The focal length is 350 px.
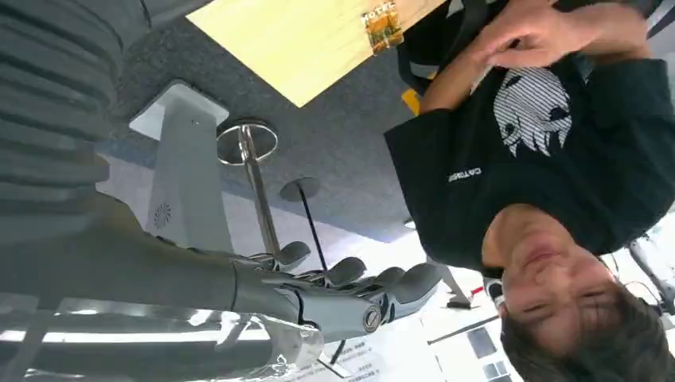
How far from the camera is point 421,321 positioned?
542.6 centimetres

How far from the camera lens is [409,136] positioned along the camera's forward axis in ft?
2.384

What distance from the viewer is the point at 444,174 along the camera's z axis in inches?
26.53

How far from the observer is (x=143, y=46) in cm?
116.4

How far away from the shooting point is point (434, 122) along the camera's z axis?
70.5 cm

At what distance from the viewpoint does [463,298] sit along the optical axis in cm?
314.1

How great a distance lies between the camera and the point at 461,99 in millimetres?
698
